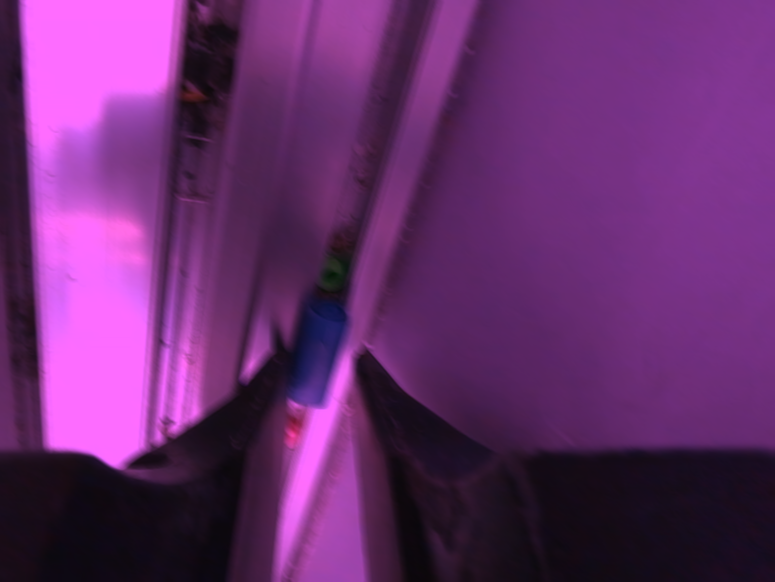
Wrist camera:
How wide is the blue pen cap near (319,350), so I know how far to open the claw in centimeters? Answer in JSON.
{"answer_cm": 1.2}
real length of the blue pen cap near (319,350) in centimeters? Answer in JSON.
{"answer_cm": 3.0}
